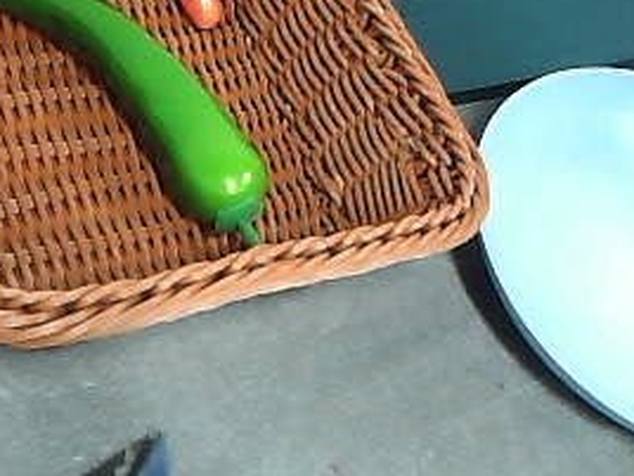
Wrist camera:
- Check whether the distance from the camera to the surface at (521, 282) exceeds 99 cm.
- no
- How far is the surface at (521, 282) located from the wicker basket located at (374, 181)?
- 7.5 cm
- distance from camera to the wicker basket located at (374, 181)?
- 40.3 cm
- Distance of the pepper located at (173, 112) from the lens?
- 37.8 cm
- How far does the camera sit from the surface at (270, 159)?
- 41.9 cm
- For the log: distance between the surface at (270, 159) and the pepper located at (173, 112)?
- 5.3 cm
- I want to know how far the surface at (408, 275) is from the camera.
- 41.7 cm
